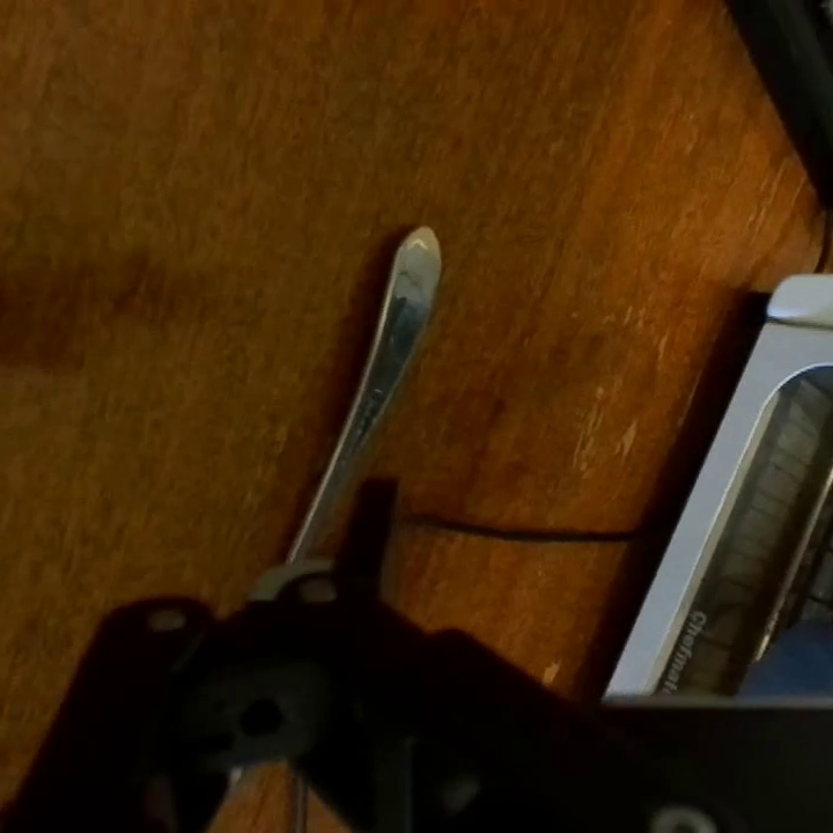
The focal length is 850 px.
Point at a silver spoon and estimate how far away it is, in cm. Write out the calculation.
Pixel: (419, 256)
Edges: (333, 507), (431, 232)
Size in the image = sqrt((431 - 333)**2 + (507 - 232)**2) = 292 px
Actual size ~ 9.1 cm
Depth = focal length * actual size / size in the image = 850 * 9.1 / 292 = 26.5 cm
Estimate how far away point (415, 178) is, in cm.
25.8
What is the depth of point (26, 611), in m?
0.217
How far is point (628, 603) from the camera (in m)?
0.388
